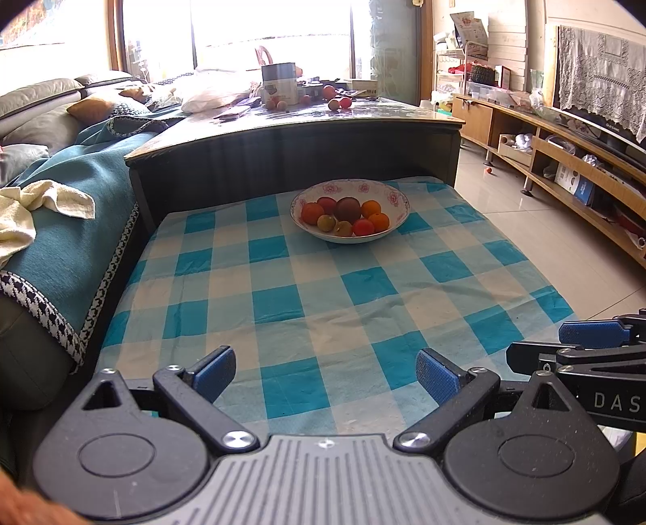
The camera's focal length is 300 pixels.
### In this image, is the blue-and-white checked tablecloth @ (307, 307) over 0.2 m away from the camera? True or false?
true

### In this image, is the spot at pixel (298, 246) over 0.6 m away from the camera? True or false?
false

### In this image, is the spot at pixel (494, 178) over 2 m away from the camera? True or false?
false

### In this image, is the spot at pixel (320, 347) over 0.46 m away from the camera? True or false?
false

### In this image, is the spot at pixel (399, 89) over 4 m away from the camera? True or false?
false

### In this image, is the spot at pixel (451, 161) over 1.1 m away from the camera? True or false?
false

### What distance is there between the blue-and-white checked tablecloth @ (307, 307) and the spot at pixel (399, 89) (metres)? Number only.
3.004

